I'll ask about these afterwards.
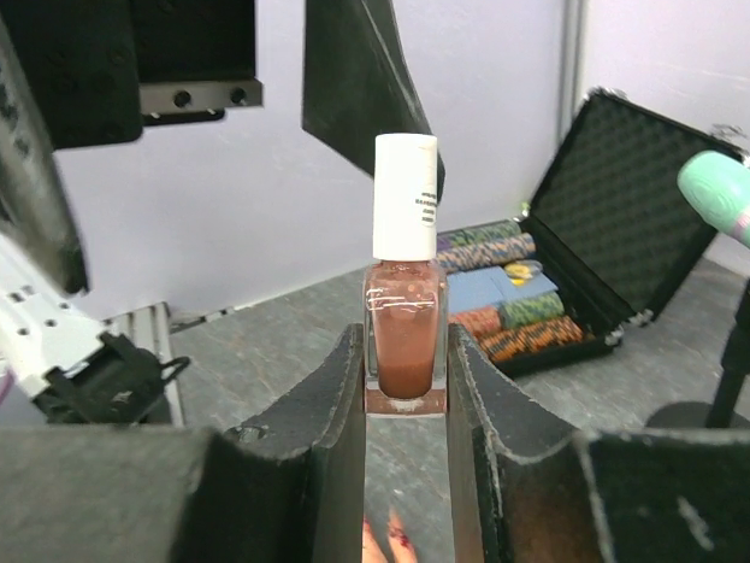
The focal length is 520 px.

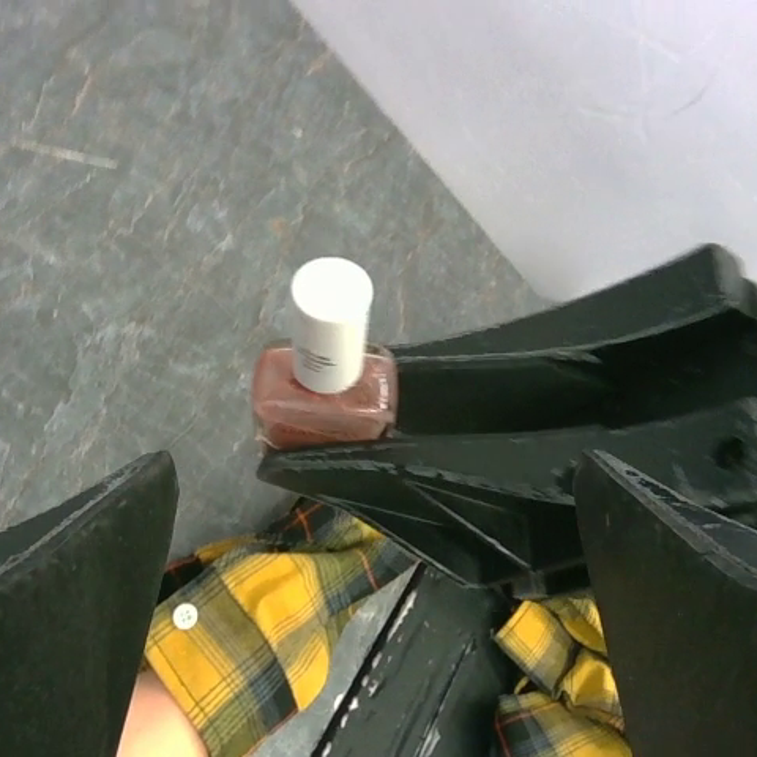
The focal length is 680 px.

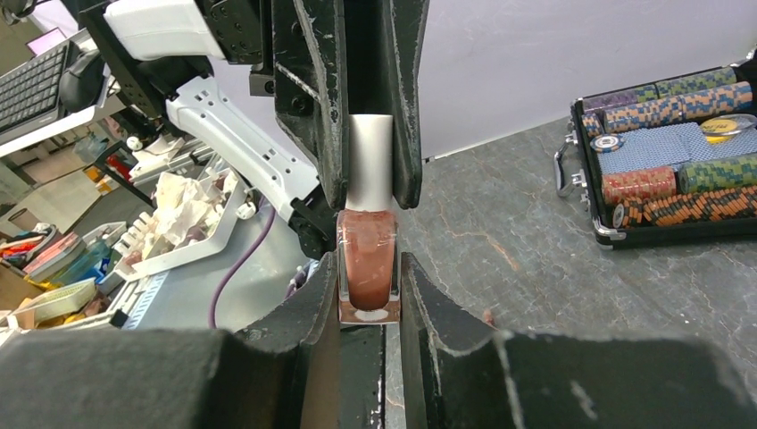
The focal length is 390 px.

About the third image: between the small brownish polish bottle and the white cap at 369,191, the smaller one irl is the white cap.
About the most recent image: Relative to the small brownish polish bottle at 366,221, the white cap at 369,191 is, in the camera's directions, 0.1 centimetres right, 0.9 centimetres up and 0.1 centimetres forward.
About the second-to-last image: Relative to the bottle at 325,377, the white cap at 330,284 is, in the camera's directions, 0.2 centimetres right, 1.9 centimetres up and 1.6 centimetres back.
